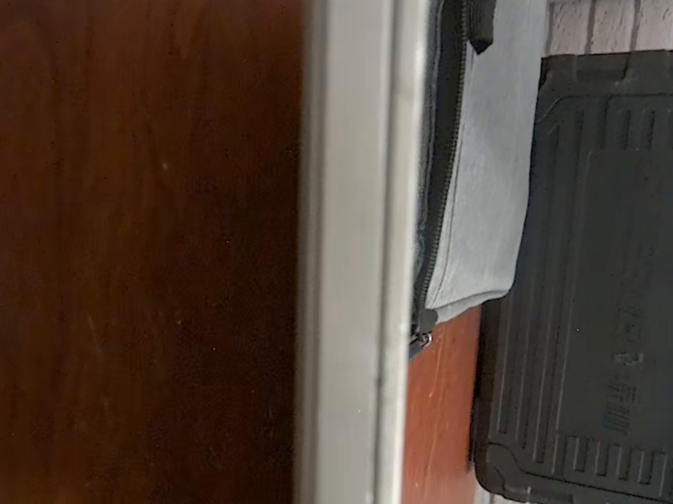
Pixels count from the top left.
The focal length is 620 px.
Prompt: The spot at pixel (619,316) is it farther from camera than the spot at pixel (73,305)?
Response: Yes.

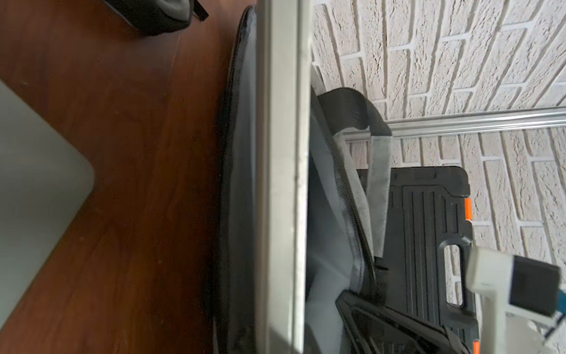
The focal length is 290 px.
Prompt: The spot at pixel (122,169) is it farther from camera than the spot at pixel (404,22)?
Response: No.

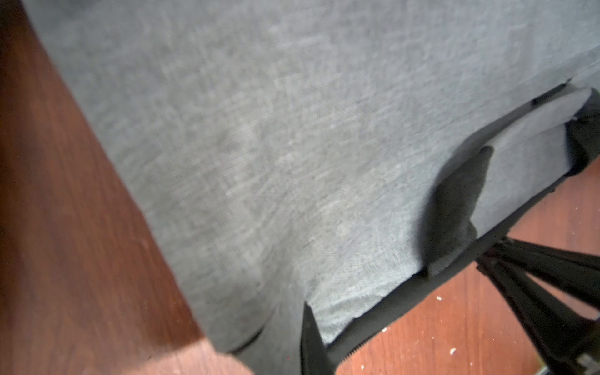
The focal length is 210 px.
Prompt: The spot at pixel (422,72) is it farther from camera than the spot at pixel (270,47)?
Response: Yes.

